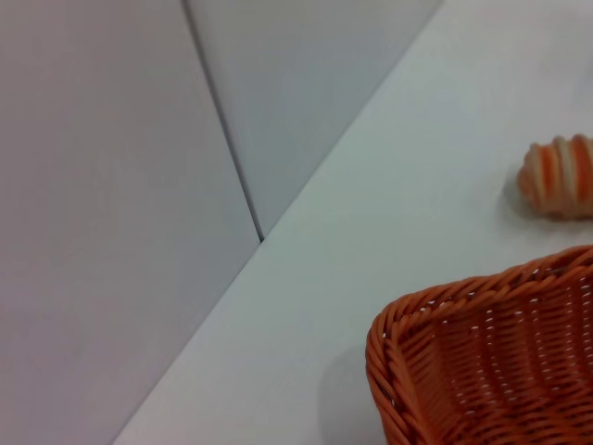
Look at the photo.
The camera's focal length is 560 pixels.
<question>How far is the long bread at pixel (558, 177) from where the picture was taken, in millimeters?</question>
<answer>385 mm</answer>
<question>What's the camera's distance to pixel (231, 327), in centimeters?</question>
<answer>40.7 cm</answer>
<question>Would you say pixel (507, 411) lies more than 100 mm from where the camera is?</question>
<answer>yes</answer>
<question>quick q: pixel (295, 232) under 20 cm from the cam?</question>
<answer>no</answer>
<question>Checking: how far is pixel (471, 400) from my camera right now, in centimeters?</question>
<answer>32.3 cm</answer>
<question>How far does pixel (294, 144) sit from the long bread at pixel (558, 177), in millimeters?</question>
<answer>186 mm</answer>
